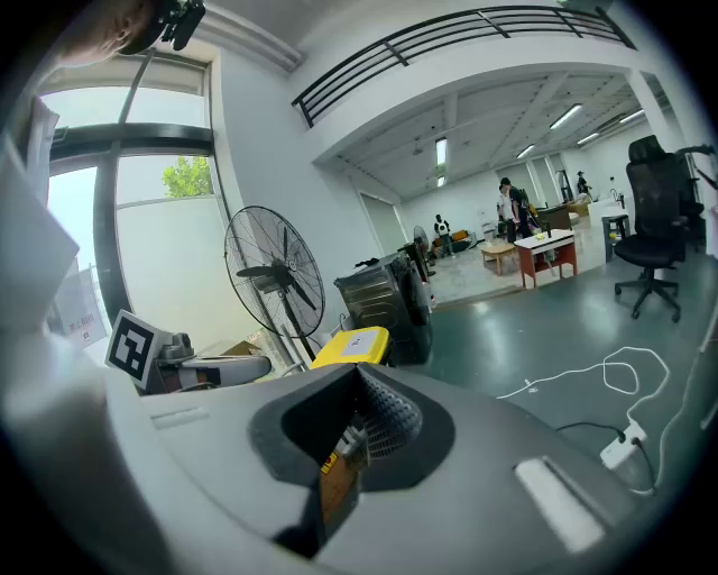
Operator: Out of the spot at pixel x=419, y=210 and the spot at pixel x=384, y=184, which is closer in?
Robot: The spot at pixel x=384, y=184
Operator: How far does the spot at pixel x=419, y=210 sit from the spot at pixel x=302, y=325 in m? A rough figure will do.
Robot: 6.6 m
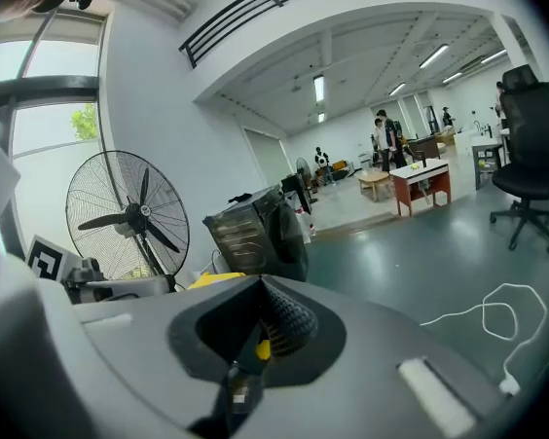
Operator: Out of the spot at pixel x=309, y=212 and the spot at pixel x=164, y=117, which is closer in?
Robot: The spot at pixel x=164, y=117
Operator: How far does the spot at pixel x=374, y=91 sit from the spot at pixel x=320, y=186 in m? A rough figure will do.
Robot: 4.3 m
